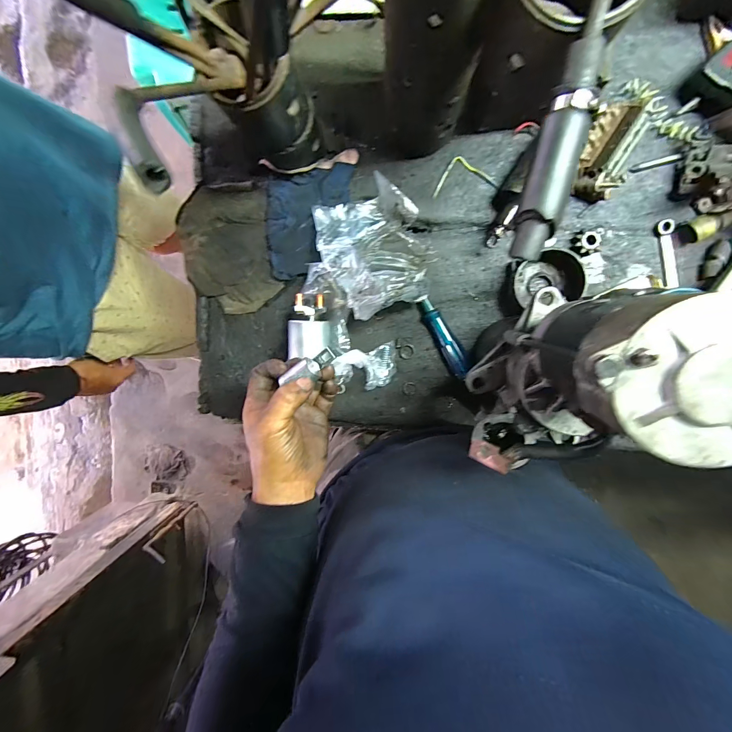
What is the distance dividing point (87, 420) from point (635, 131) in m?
2.186

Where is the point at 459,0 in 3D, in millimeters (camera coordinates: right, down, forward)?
(65, -252, 233)

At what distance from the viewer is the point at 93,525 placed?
1.308 metres

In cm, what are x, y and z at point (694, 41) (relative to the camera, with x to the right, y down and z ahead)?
(38.6, -38.1, 39.7)

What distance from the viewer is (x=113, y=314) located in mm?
545

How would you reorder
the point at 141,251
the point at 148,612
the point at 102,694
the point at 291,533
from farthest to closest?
1. the point at 148,612
2. the point at 102,694
3. the point at 141,251
4. the point at 291,533

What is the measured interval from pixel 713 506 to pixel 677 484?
0.353 ft

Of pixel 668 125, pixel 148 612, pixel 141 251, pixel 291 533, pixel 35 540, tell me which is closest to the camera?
pixel 291 533

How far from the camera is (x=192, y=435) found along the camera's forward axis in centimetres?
145.9

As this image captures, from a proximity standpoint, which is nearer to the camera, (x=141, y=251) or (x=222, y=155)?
(x=222, y=155)

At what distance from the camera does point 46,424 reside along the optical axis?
1.753 meters

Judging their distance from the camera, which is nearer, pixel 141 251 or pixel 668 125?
pixel 668 125

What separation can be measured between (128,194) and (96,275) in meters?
0.234

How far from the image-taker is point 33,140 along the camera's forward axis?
1.265ft

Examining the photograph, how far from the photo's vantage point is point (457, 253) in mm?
455

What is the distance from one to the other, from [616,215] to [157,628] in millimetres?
1764

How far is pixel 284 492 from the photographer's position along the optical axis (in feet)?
1.011

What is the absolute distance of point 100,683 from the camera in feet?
3.375

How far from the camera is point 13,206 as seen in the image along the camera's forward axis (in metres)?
0.363

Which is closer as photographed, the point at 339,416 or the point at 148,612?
the point at 339,416

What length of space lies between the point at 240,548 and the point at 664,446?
317mm

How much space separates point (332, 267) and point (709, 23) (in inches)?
19.92

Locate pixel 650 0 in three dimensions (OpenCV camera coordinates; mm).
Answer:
(332, -427, 395)
